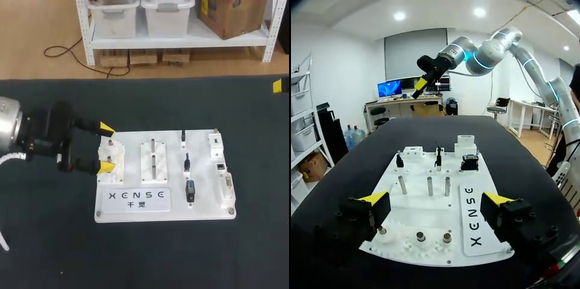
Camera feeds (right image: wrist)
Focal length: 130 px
the board at x=477, y=232/the point at x=517, y=167 closer to camera	The board at x=477, y=232
the point at x=370, y=80 depth (from camera)	2.4 meters
the point at x=503, y=86 camera range	2.5 meters
the point at x=364, y=102 observed depth	2.3 meters
